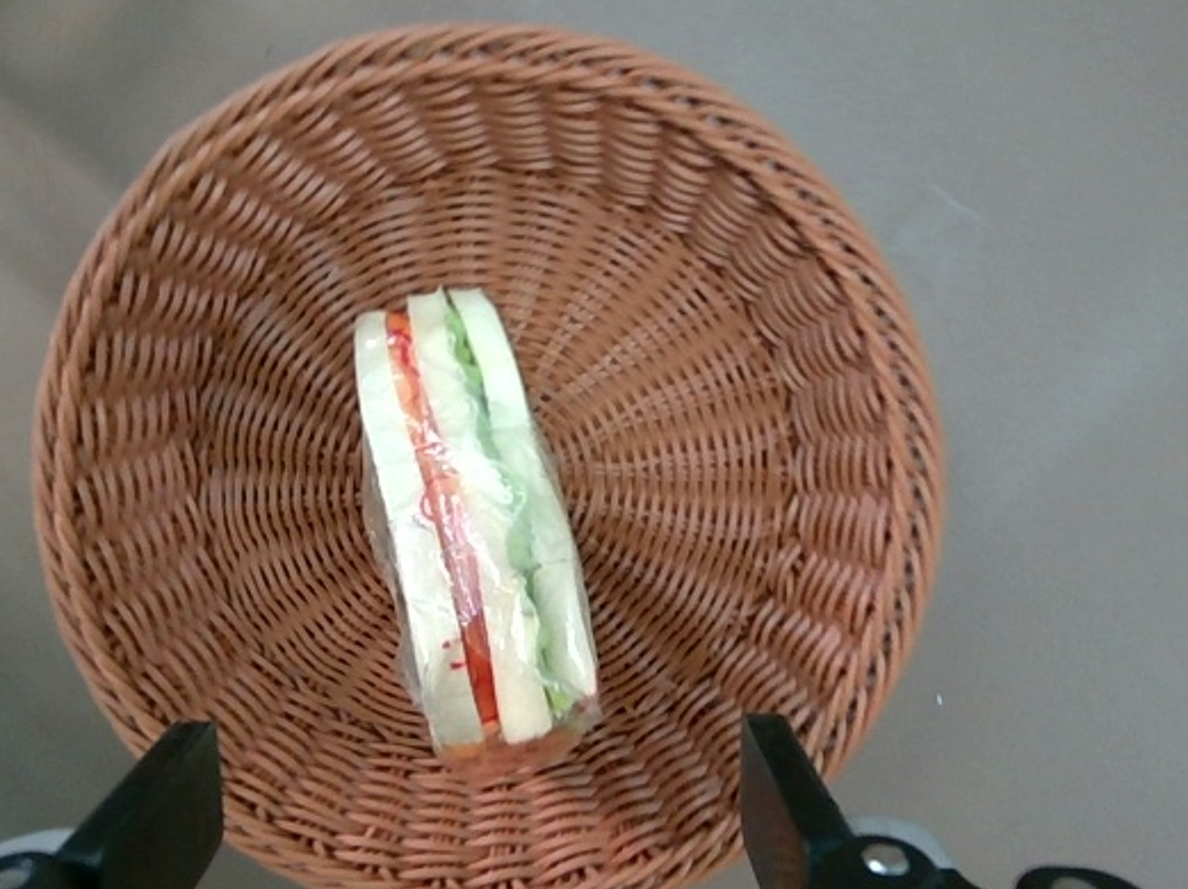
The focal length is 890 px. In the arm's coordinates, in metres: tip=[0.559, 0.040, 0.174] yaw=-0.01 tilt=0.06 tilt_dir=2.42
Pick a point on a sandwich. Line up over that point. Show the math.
Sandwich: pixel (470, 527)
Going straight down, the gripper lands at: (506, 573)
Error right in the image ≈ -0.010 m
Error up in the image ≈ 0.010 m
Image right, in the arm's axes = (cos(yaw), sin(yaw)) = (cos(-0.01), sin(-0.01)) = (1.000, -0.010)
Image up, in the arm's axes = (-sin(yaw), cos(yaw)) = (0.010, 1.000)
Move = error right × image right + error up × image up = -0.010 × (1.000, -0.010) + 0.010 × (0.010, 1.000) = (-0.010, 0.010) m
New position = tip + move = (0.559, 0.040) + (-0.010, 0.010) = (0.549, 0.050) m
Distance to move = √((-0.010)² + 0.010²) = 0.014 m
Lined up before the move (within 0.02 m)? 0.014 < 0.02, so yes
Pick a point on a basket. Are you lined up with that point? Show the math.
Basket: pixel (762, 395)
Going straight down, the gripper lands at: (506, 573)
Error right in the image ≈ 0.086 m
Error up in the image ≈ 0.037 m
Image right, in the arm's axes = (cos(yaw), sin(yaw)) = (cos(-0.01), sin(-0.01)) = (1.000, -0.010)
Image up, in the arm's axes = (-sin(yaw), cos(yaw)) = (0.010, 1.000)
Move = error right × image right + error up × image up = 0.086 × (1.000, -0.010) + 0.037 × (0.010, 1.000) = (0.086, 0.036) m
New position = tip + move = (0.559, 0.040) + (0.086, 0.036) = (0.645, 0.076) m
Distance to move = √(0.086² + 0.036²) = 0.093 m
Lined up (within 0.02 m)? 0.093 ≥ 0.02, so no
